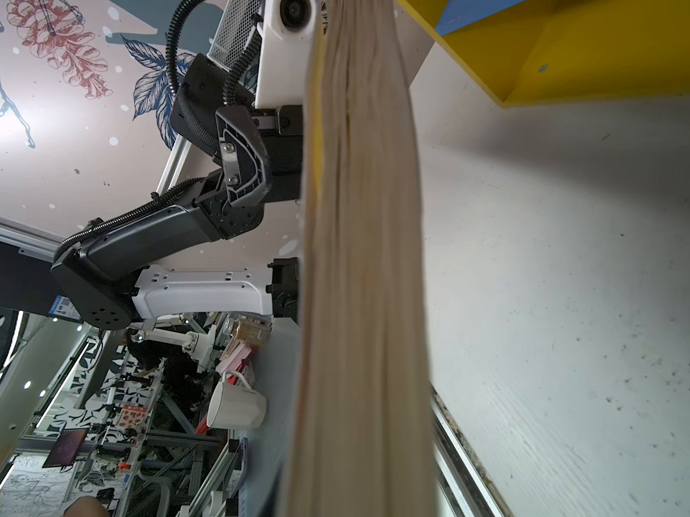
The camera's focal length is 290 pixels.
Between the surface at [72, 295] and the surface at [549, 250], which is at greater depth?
The surface at [72, 295]
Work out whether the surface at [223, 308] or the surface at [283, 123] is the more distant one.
The surface at [223, 308]
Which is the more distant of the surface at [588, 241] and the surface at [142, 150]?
The surface at [142, 150]
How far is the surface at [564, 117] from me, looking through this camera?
12.6 inches
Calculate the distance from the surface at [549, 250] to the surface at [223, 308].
16.1 inches
